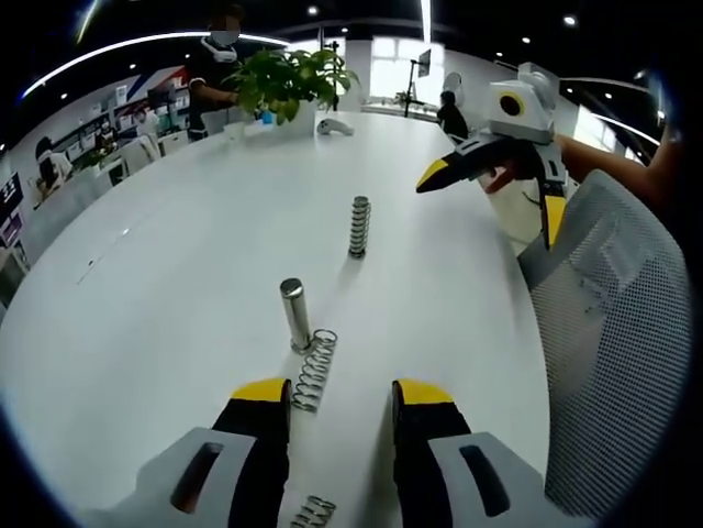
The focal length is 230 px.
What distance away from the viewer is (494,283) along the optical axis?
0.199 meters

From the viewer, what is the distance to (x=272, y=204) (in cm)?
29.4

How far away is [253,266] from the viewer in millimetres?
204

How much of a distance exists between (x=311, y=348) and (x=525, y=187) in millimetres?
3862

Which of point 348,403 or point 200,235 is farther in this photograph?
point 200,235

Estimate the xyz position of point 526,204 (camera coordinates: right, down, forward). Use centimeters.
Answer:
(233.3, -89.3, 225.5)

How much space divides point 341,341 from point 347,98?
4.555 meters

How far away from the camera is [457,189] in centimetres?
36.7

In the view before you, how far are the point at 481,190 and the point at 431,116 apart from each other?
320.7 cm

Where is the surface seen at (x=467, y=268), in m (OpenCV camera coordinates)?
(0.121, -0.004, 0.212)

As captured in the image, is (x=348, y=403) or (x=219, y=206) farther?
(x=219, y=206)

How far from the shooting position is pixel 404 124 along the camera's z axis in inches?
40.78

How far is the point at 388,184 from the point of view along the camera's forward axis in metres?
0.355

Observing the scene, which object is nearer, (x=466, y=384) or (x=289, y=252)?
(x=466, y=384)

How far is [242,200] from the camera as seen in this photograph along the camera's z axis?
30.5cm

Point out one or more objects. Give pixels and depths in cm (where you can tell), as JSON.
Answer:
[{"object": "spring", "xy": [310, 371], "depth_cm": 13.6}, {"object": "pin", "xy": [294, 314], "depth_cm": 11.6}, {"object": "grey mesh chair", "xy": [615, 331]}]

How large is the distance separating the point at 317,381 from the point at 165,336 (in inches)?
5.17

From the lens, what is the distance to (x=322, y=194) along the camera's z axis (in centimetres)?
31.5
